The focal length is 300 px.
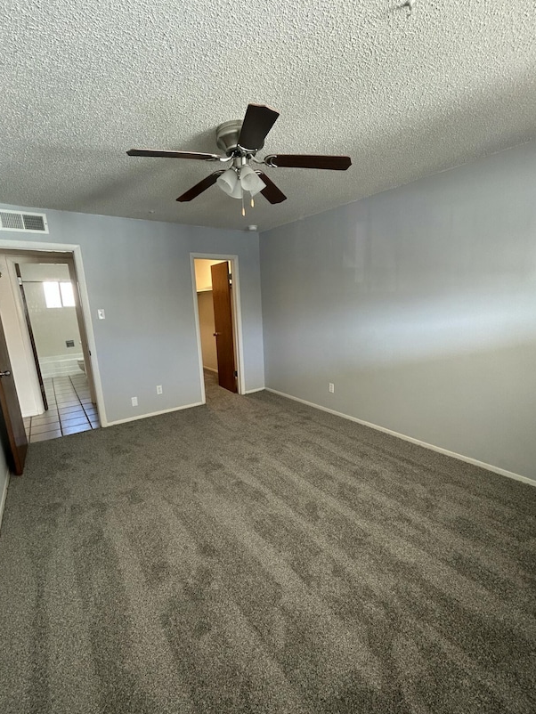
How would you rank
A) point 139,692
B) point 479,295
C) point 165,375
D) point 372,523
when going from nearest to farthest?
point 139,692 < point 372,523 < point 479,295 < point 165,375

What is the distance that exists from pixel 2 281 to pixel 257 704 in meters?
5.18

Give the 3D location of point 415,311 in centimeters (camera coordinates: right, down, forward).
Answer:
(138, -42, 291)

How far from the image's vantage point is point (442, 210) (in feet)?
8.63

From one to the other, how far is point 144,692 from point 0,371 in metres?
2.61

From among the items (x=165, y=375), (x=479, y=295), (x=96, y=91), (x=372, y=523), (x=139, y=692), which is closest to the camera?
(x=139, y=692)

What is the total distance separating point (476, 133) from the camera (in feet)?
6.60

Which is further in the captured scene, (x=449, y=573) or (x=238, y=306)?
(x=238, y=306)

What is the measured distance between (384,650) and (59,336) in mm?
8203

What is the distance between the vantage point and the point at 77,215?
3.28m

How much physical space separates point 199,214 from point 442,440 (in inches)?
135

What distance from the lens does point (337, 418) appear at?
147 inches

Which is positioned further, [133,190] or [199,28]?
[133,190]

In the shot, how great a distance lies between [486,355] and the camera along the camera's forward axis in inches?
97.9

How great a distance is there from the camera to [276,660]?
4.04 ft

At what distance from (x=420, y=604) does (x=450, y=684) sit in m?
0.32

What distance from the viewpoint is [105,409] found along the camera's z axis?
3659 millimetres

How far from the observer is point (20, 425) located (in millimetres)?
3055

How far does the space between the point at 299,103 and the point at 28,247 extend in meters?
2.96

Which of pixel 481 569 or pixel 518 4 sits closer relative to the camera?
pixel 518 4

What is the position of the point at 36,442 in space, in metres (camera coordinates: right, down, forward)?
(-2.65, 0.98, 3.39)

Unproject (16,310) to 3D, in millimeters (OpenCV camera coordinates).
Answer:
(-3484, -639, 4159)

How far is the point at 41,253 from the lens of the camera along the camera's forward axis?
3477 mm
